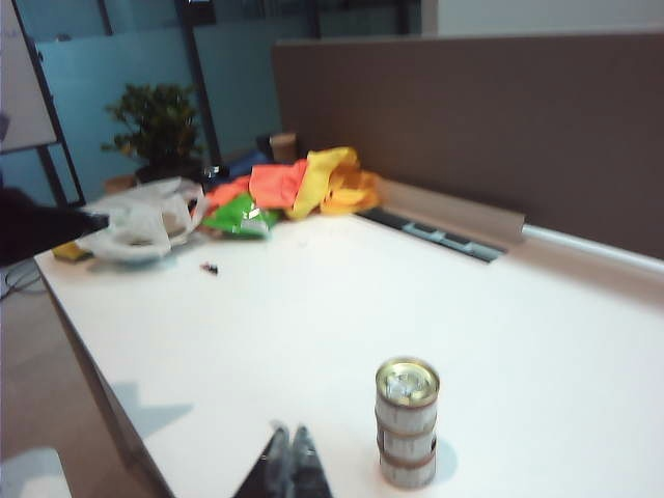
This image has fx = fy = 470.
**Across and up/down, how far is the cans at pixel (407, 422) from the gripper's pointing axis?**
You'd move 6.2 centimetres to the right and 24.4 centimetres down.

